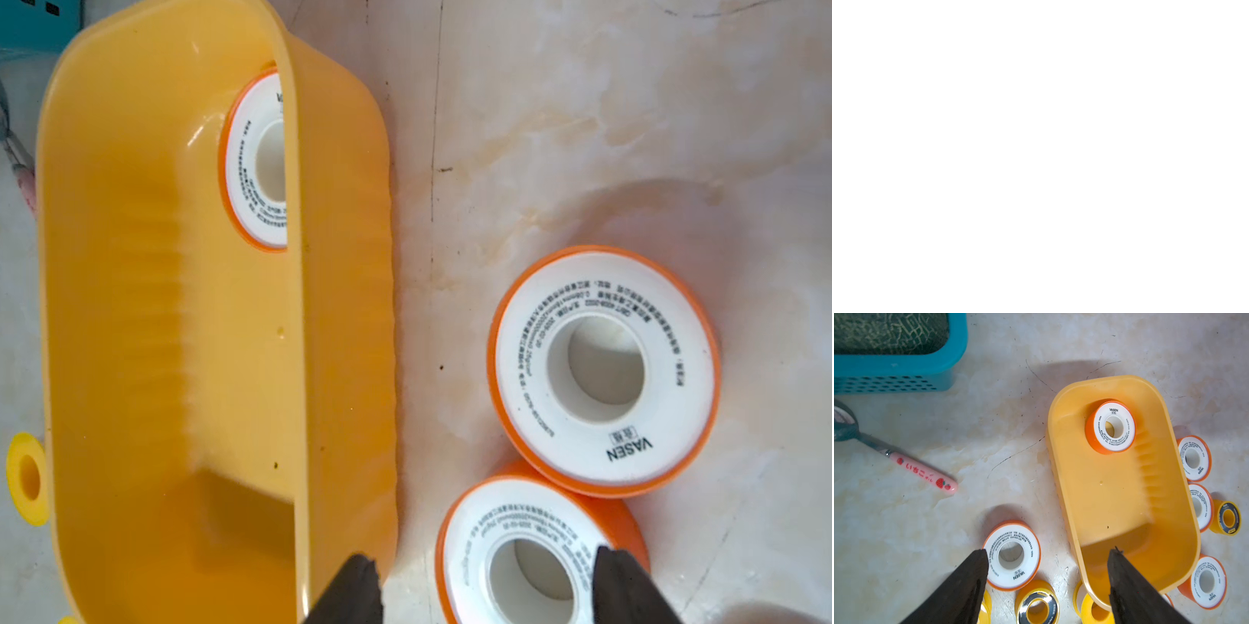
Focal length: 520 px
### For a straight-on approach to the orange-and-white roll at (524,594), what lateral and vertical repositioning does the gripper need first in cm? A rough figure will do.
right by 1 centimetre, then down by 9 centimetres

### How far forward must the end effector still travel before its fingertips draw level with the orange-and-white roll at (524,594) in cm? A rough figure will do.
6 centimetres

